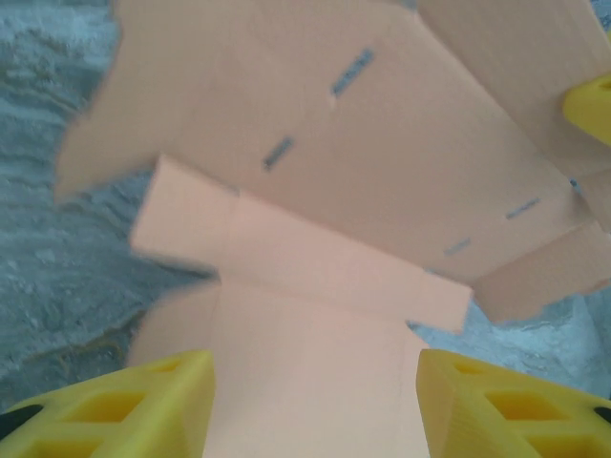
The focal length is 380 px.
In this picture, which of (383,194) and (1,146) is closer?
(383,194)

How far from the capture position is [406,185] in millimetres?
188

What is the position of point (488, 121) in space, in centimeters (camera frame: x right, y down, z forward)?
(7.6, -4.6, 15.8)

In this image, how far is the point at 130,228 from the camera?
0.797 feet

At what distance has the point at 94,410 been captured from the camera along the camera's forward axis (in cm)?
6.9

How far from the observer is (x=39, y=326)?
0.637ft

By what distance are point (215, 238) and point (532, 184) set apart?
0.170 meters

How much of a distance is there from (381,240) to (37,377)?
0.196 meters

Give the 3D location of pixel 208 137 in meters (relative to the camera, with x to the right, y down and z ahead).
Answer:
(-0.040, -0.036, 0.147)

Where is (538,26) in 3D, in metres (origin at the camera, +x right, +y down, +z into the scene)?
(0.074, -0.066, 0.120)

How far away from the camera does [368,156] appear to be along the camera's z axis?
16.8 centimetres

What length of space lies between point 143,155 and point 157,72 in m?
0.039

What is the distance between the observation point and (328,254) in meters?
0.216

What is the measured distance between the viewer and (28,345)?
0.616ft

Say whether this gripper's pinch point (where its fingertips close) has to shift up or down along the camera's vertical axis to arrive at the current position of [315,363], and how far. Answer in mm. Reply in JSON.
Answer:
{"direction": "down", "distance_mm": 39}

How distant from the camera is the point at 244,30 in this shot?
0.370ft

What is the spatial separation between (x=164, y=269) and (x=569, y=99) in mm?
230

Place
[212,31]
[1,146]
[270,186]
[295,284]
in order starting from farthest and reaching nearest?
[1,146] → [295,284] → [270,186] → [212,31]

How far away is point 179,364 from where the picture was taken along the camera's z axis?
80 millimetres

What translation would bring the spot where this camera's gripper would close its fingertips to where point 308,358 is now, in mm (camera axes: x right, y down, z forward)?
(-2, 35, 111)

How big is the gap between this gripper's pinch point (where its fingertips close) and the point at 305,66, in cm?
9.7

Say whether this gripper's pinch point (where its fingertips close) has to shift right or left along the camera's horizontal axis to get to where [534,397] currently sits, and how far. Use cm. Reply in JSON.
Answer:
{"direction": "right", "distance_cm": 4.0}

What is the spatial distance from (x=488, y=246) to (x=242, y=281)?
0.172m

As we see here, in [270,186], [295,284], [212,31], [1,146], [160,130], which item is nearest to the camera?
[212,31]

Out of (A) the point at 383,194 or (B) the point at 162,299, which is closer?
(A) the point at 383,194

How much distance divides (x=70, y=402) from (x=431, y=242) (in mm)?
211
